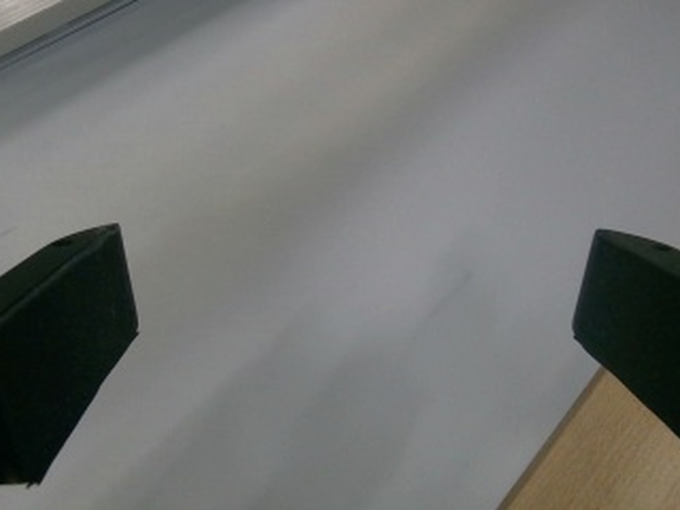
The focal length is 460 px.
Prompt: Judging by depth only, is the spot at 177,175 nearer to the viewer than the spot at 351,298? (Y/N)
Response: N

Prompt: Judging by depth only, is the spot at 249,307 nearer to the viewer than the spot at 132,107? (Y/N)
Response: Y

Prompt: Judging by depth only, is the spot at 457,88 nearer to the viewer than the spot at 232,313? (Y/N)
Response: N

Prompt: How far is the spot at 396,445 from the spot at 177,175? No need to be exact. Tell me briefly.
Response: Roughly 12 cm.

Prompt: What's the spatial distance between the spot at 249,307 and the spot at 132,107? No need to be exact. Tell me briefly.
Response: Somewhere around 11 cm.

